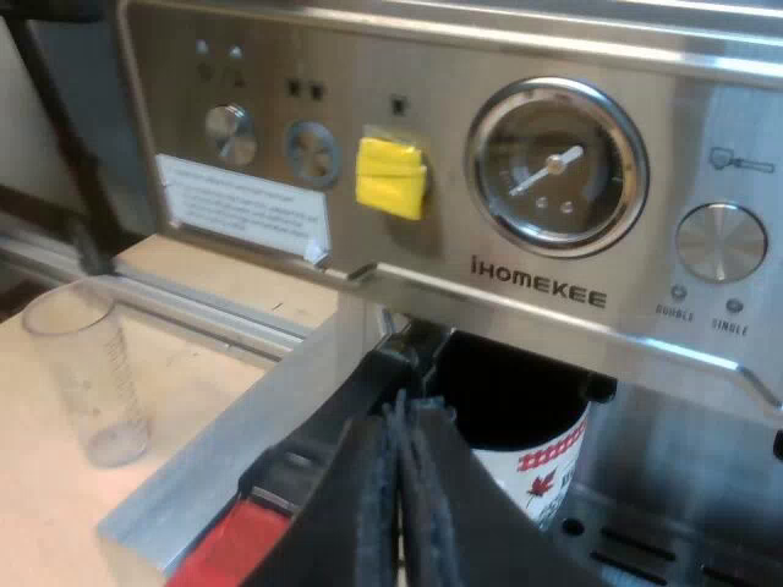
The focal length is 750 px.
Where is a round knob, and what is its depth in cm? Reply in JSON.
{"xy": [722, 241], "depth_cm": 18.3}
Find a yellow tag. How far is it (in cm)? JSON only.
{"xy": [392, 177], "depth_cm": 21.3}
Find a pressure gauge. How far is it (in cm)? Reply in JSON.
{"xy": [557, 165], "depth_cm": 19.3}
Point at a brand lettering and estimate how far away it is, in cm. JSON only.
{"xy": [540, 283], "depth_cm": 21.2}
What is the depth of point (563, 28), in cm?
17.6
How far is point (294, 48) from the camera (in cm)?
21.5
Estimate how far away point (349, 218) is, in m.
0.235
